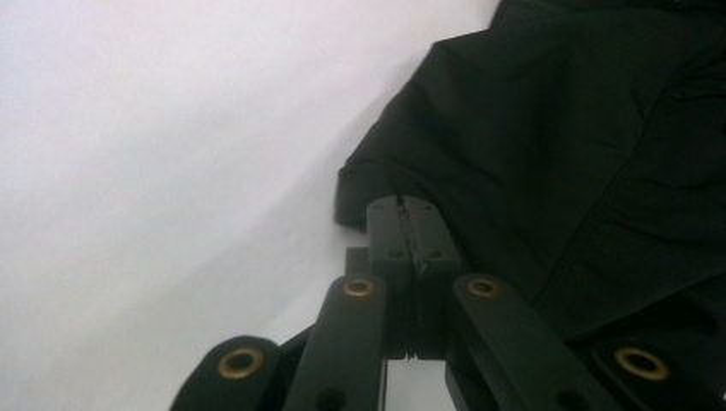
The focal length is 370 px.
In the real scene, the spot at x=261, y=209 and the spot at x=149, y=394 are separated by 75 mm, point to point.
Of the spot at x=149, y=394 and the spot at x=309, y=232, the shallower in depth is the spot at x=149, y=394.
The distance between the lens and the spot at x=285, y=38 is 203 mm.
From where the picture was taken, the spot at x=257, y=88 is about 185 mm away.
From where the picture was taken, the spot at x=382, y=190 is about 161 mm away.
The spot at x=326, y=115 lies at a distance from the spot at x=257, y=88 of about 37 mm.
As far as I can tell, the spot at x=326, y=115 is 184 mm from the camera.
The distance between the lens and the spot at x=261, y=209 is 156 mm.
